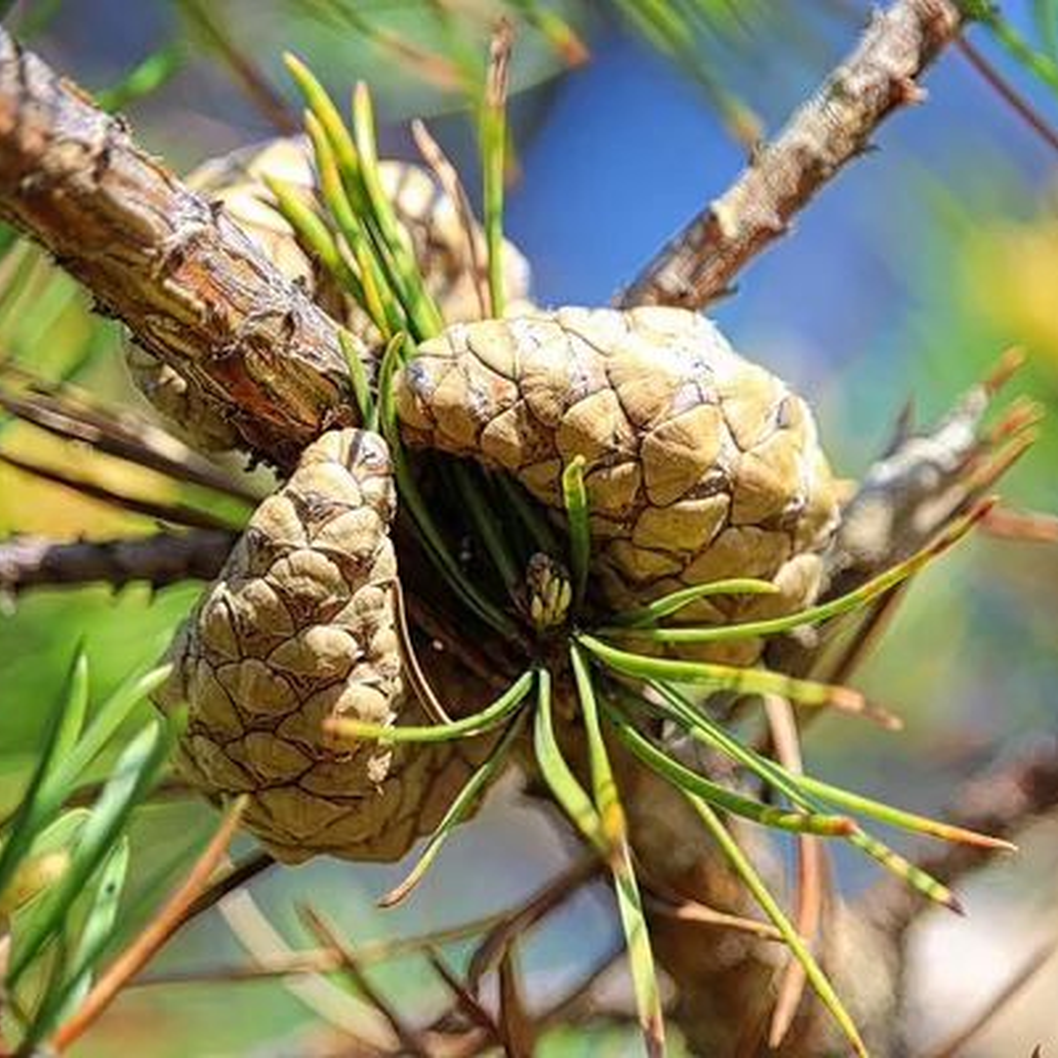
<question>Find the true width of the small pine cone at (644, 450). Roughly is fine.</question>
<answer>About 1 inch.</answer>
<question>Find the distance between the small pine cone at (644, 450) and the camera. Roughly is fine.</question>
<answer>Its depth is about 9 inches.</answer>
<question>How far off is the green leaf at (826, 607) from whoever took this picture? Roughly is fine.</question>
<answer>Depth: 8 inches.</answer>
